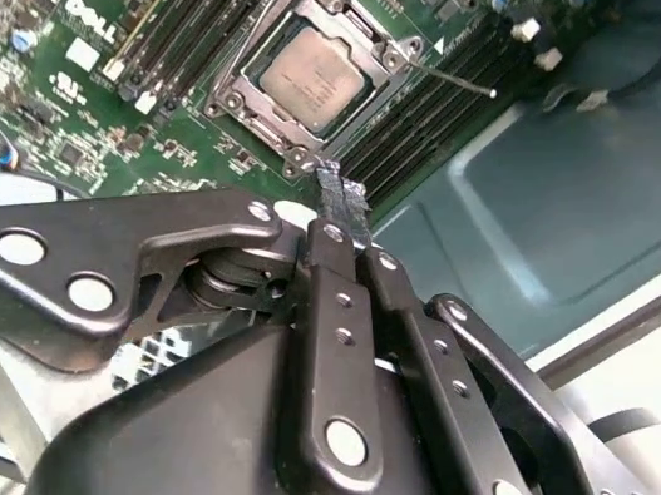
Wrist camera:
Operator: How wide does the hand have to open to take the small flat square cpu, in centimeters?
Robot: Approx. 4.3 cm.
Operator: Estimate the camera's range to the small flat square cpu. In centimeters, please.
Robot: Approx. 25.0 cm.
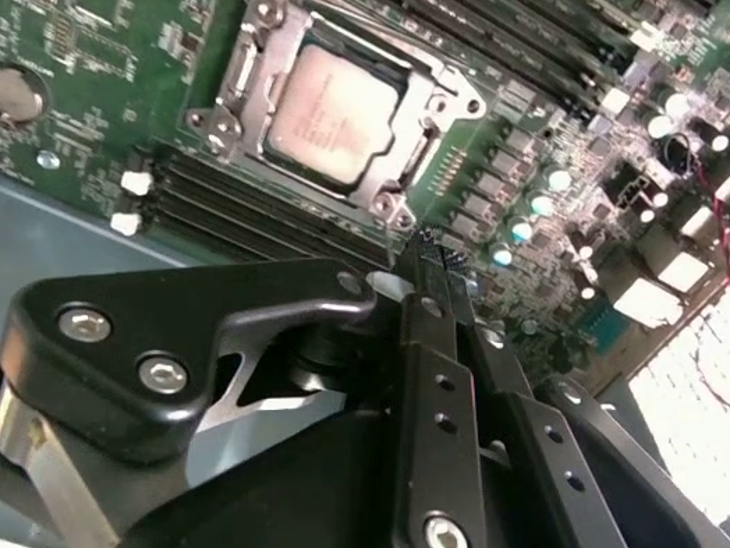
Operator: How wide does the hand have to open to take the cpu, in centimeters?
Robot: Approx. 4.4 cm.
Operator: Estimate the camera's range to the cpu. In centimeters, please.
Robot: Approx. 21.0 cm.
